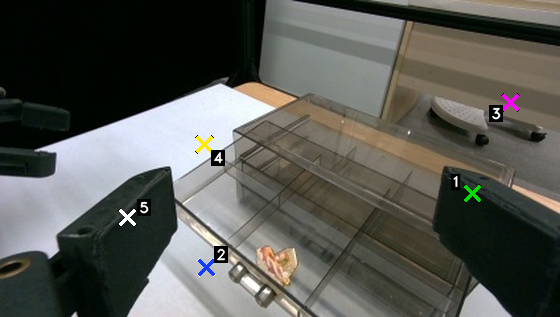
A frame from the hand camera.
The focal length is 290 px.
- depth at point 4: 45.2 centimetres
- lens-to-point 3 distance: 117.1 centimetres
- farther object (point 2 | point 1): point 2
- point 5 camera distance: 6.6 centimetres
